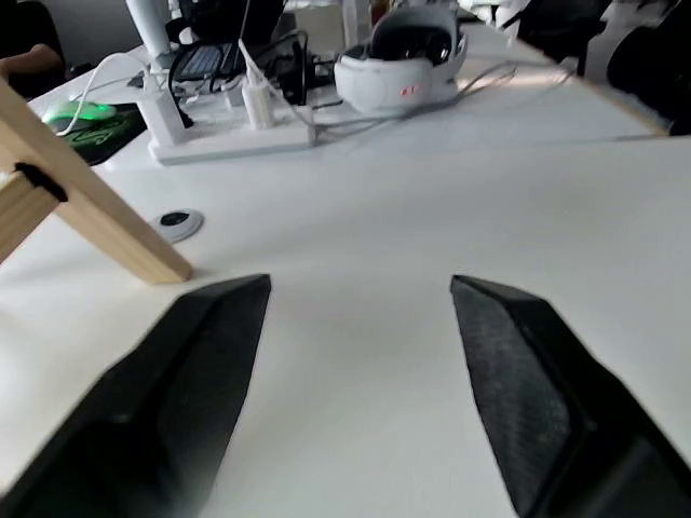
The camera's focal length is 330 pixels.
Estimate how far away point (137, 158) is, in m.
0.475
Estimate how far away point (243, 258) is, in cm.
29.5
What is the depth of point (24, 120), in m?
0.163
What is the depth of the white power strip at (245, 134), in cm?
44.1
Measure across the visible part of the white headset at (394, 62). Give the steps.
Actual size ~ 22.3 cm
Edge pixels: (336, 78), (466, 43)
Apparent size = sqrt((466 - 336)**2 + (78 - 43)**2) = 135 px
